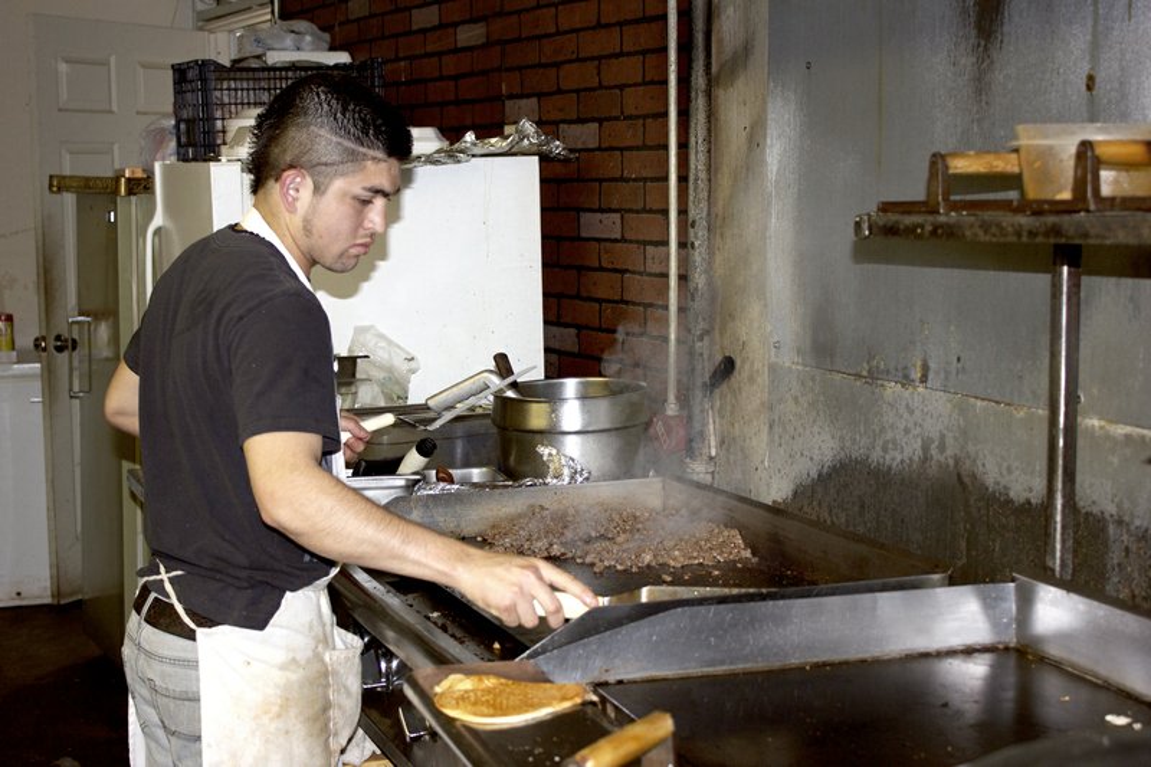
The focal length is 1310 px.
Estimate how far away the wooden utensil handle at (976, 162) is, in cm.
199.7
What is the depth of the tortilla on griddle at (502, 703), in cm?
194.7
